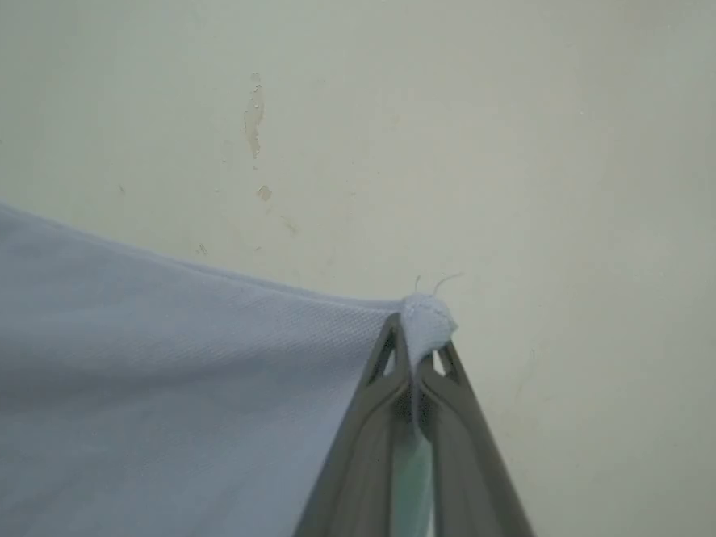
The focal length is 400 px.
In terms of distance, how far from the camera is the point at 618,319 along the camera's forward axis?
33.8cm

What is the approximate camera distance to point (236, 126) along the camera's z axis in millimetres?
471

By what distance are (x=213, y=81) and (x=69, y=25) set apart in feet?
0.755

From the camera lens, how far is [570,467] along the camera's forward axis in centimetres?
37.3

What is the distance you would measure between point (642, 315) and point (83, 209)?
649 millimetres

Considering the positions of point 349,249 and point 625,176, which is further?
point 349,249

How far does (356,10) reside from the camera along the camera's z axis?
419 mm

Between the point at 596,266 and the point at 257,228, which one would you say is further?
the point at 257,228

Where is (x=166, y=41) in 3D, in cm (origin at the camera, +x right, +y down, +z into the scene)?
(-22.2, -26.6, 49.8)

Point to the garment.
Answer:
(106, 372)

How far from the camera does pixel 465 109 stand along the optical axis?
376mm

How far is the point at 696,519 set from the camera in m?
0.339

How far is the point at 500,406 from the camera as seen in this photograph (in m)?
0.388

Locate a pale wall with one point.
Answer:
(630, 187)

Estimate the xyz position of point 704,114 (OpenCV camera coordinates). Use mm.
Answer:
(293, -133, 296)

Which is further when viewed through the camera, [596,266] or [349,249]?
[349,249]

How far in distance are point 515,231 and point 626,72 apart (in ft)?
0.559

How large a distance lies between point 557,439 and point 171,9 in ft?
2.117

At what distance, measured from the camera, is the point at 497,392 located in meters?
0.387
